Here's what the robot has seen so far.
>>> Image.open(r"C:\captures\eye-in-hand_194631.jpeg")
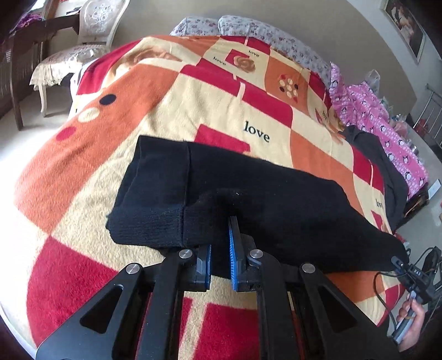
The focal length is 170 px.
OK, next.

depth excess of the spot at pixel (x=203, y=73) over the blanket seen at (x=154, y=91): 4.7 centimeters.
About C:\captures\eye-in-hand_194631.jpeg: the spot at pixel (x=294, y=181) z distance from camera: 20.0 centimeters.
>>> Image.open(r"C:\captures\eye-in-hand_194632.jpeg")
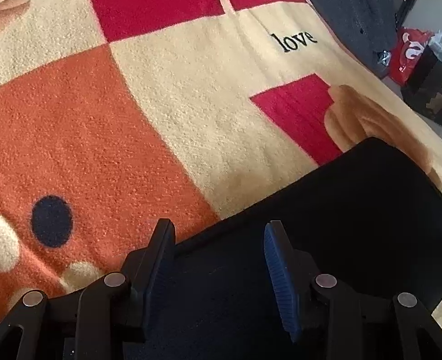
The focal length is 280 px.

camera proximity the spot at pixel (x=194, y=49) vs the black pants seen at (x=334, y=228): The black pants seen at (x=334, y=228).
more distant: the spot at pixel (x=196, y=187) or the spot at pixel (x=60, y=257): The spot at pixel (x=196, y=187).
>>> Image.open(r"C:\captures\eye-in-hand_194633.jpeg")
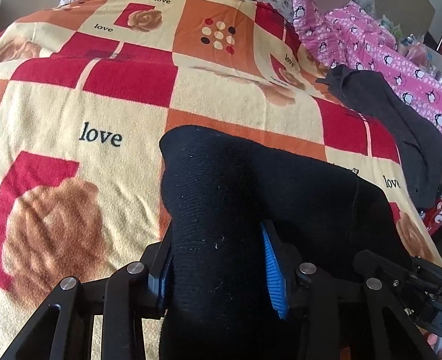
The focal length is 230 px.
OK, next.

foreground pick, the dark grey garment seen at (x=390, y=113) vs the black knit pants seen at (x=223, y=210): The black knit pants.
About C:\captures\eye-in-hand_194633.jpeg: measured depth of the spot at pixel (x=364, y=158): 38.0 centimeters.
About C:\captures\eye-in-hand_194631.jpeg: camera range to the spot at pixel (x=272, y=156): 27.7 centimeters.
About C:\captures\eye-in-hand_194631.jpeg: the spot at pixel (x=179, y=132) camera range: 22.6 centimeters.
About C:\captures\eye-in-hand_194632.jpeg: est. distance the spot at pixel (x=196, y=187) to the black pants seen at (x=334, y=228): 8.4 centimeters.
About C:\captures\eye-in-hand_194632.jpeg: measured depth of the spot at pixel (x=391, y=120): 23.3 centimeters.
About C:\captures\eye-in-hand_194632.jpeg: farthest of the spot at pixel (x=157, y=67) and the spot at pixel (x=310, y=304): The spot at pixel (x=157, y=67).
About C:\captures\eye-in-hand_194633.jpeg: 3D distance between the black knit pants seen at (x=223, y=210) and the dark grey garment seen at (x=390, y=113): 80.0 centimeters.
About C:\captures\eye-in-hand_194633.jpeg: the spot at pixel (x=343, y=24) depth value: 95.2 centimeters.
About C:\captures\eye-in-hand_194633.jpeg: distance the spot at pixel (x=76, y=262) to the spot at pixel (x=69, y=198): 6.5 centimeters.
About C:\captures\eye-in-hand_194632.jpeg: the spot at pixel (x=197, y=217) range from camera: 15.8 centimeters.
